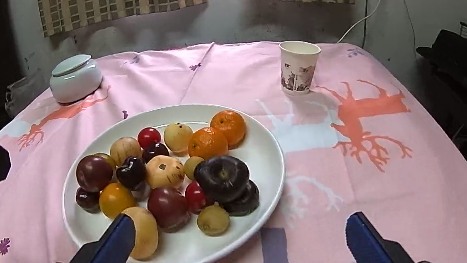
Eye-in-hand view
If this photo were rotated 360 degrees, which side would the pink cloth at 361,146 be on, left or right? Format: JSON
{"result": "right"}

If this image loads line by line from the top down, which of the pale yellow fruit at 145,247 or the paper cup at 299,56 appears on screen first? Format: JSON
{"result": "the paper cup"}

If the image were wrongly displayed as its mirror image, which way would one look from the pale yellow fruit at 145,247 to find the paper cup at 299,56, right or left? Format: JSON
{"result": "left"}

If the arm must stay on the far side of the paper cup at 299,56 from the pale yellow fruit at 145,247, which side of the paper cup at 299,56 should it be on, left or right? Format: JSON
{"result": "right"}

